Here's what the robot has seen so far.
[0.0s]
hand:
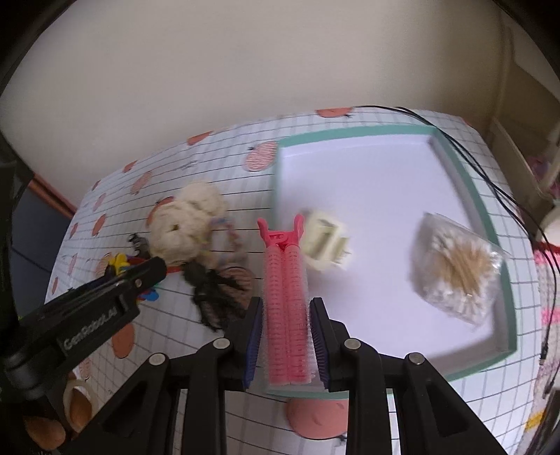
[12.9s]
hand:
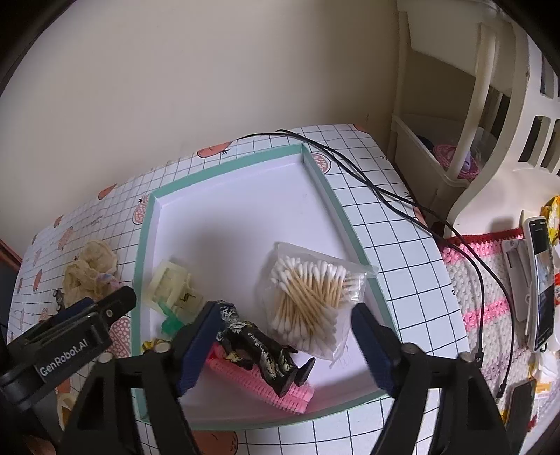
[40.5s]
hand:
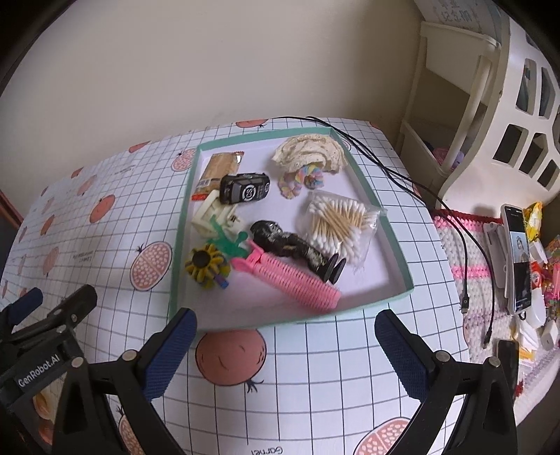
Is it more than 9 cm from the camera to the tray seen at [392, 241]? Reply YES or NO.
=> YES
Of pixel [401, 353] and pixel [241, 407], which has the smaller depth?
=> pixel [401, 353]
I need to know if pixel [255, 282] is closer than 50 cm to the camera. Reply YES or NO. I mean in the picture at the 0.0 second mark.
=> YES
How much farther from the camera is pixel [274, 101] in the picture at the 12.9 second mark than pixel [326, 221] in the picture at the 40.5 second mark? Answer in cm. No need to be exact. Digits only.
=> 11
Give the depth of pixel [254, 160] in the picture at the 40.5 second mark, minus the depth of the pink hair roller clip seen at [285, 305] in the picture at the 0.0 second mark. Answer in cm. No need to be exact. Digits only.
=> 20
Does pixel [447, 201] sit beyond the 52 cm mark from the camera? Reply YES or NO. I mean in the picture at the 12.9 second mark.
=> NO
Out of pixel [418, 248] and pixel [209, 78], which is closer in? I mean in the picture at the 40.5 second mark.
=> pixel [418, 248]
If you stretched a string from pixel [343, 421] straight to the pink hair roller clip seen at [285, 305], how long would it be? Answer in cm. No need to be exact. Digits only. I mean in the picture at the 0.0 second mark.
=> 13
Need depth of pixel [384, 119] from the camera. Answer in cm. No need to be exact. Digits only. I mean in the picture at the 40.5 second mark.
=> 42
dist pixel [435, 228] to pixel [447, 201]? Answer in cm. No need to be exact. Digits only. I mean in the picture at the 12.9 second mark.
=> 8
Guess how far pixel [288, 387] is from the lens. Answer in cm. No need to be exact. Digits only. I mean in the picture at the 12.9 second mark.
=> 11
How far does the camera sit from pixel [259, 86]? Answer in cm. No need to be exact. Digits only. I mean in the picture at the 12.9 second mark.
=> 31
